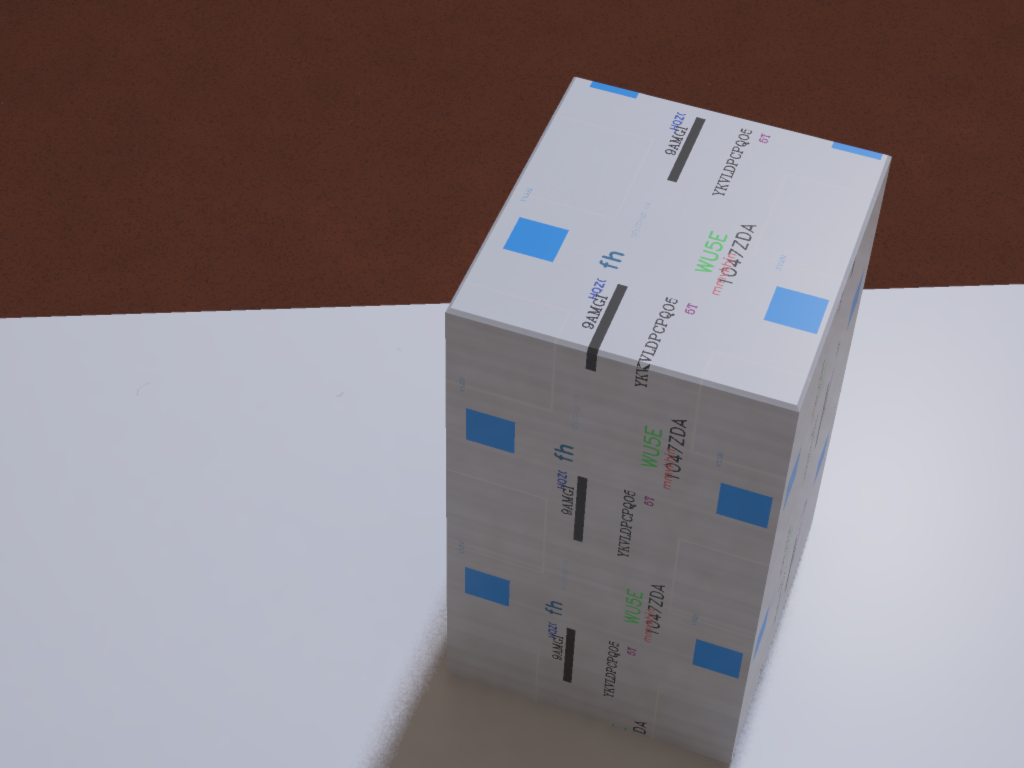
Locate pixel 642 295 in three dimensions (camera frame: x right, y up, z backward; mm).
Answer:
(24, 17, -372)

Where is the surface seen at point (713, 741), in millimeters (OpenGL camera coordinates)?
(45, -79, -440)

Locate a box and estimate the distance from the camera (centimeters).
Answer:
(648,408), 36.8 centimeters

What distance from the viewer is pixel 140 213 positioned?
58.97 inches

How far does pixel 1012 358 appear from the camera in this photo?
1.738 feet

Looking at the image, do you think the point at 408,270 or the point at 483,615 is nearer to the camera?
the point at 483,615

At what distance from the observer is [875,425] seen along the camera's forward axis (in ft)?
1.683

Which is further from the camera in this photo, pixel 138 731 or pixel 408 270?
pixel 408 270

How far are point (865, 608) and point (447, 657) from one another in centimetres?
10.2

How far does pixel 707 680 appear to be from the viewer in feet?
1.391

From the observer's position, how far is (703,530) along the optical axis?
0.388 meters

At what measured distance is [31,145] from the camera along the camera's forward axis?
60.89 inches

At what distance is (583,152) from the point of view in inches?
15.71

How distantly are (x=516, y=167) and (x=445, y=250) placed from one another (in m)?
0.107

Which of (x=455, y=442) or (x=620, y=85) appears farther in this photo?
(x=620, y=85)

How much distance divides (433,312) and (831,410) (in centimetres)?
13.5

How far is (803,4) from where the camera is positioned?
1.687 m

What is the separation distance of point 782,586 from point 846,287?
9.2 cm
